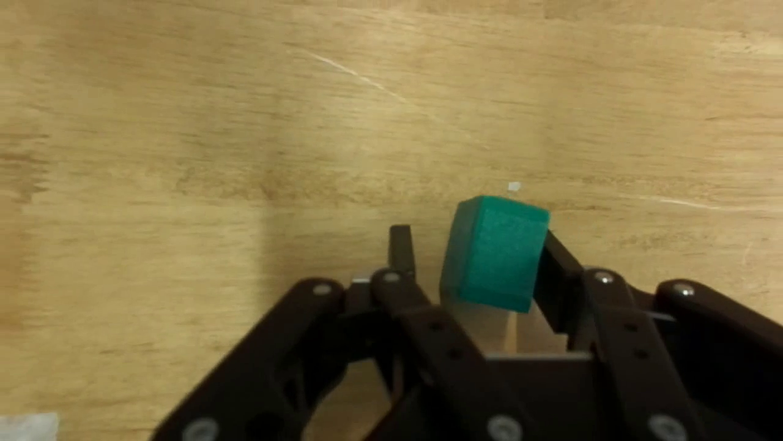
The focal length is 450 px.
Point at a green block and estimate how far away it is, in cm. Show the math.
Location: (501, 225)
Edges: (483, 303), (506, 198)
Span in pixels = √((506 − 483)² + (303 − 198)²) = 107 px
Physical span ≈ 3.5 cm
Depth = focal length × physical span / span in pixels = 450 × 3.5 / 107 = 14.7 cm
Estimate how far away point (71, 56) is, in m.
0.164
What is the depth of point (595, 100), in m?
0.185
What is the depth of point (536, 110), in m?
0.182
